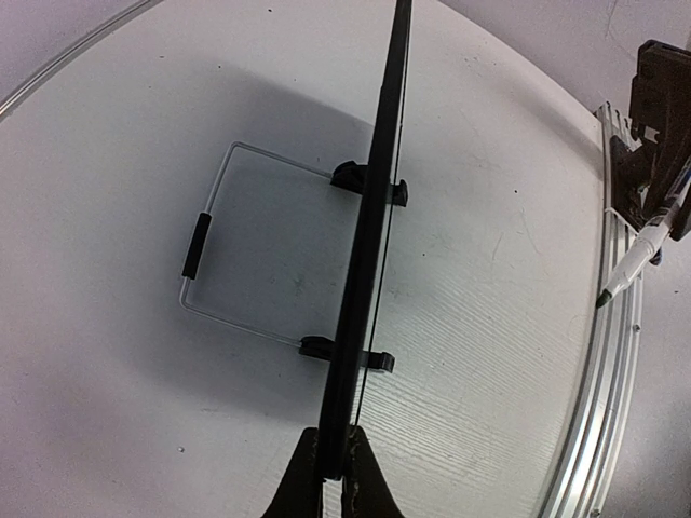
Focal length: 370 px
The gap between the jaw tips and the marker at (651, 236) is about 4.9 inches.
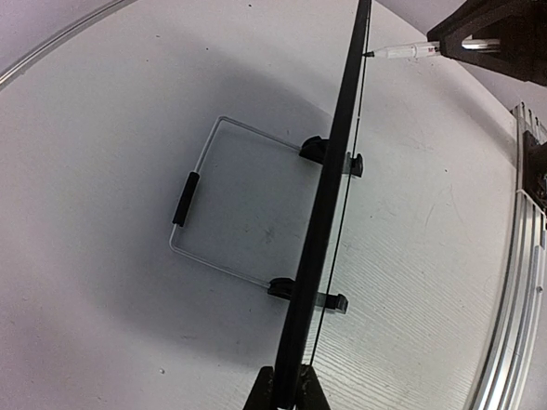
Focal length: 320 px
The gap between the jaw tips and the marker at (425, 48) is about 7.8 inches.
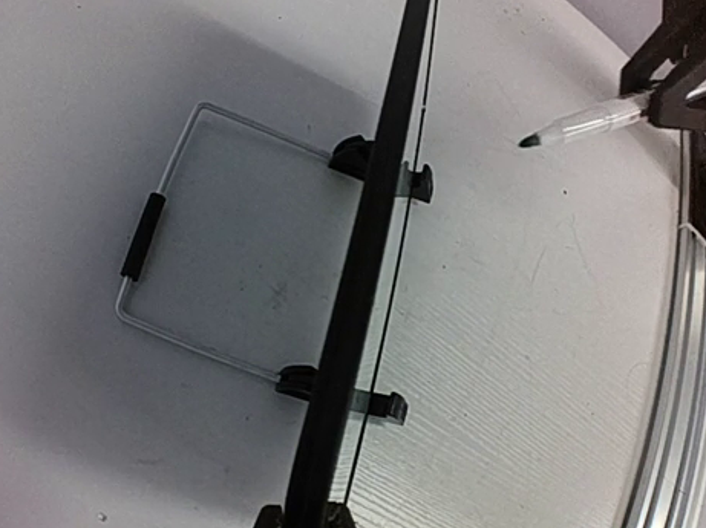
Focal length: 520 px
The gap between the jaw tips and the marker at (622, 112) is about 6.1 inches.
